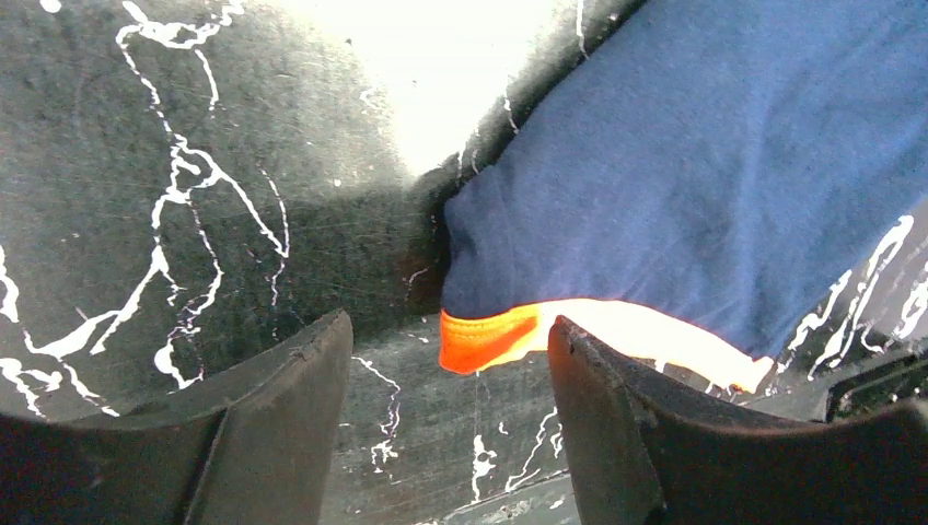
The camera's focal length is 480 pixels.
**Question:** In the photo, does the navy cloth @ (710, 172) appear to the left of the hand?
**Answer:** no

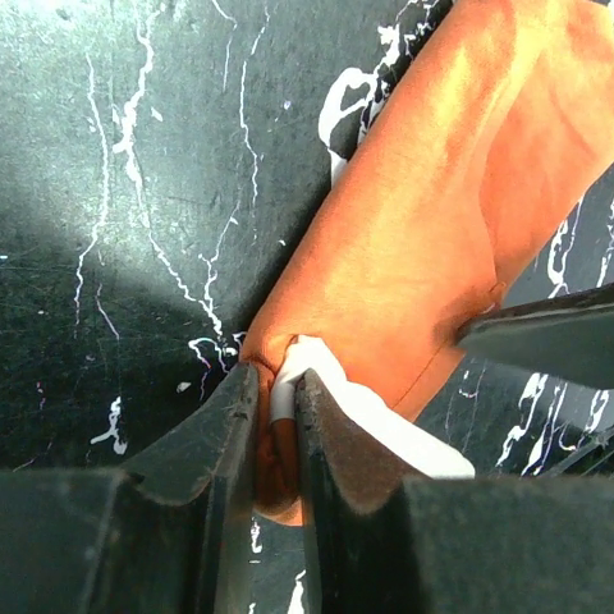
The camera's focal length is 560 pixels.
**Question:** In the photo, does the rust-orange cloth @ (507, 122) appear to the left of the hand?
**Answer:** no

